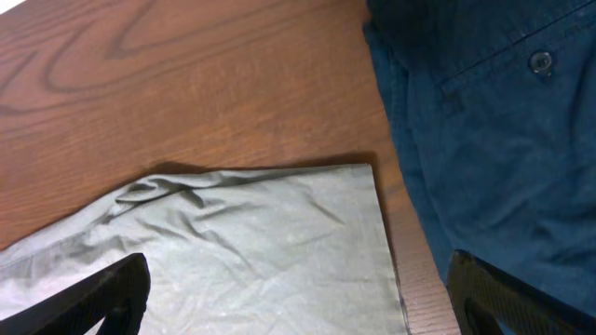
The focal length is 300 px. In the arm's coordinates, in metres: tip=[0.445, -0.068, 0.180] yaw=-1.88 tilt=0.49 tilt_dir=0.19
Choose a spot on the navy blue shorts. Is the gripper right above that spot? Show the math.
Navy blue shorts: at (485, 61)
Spot straight below the gripper: (346, 204)
Gap right in the image ≈ 0.107 m
Gap up in the image ≈ 0.115 m
Image right, in the arm's axes = (cos(yaw), sin(yaw)) = (cos(-1.88), sin(-1.88)) = (-0.304, -0.953)
Image up, in the arm's axes = (-sin(yaw), cos(yaw)) = (0.953, -0.304)
Move = gap right × image right + gap up × image up = 0.107 × (-0.304, -0.953) + 0.115 × (0.953, -0.304) = (0.077, -0.137) m
New position = tip + move = (0.445, -0.068) + (0.077, -0.137) = (0.522, -0.205) m
Length of the move = √(0.077² + (-0.137)²) = 0.157 m
Lined up (within 0.02 m)? 0.157 ≥ 0.02, so no
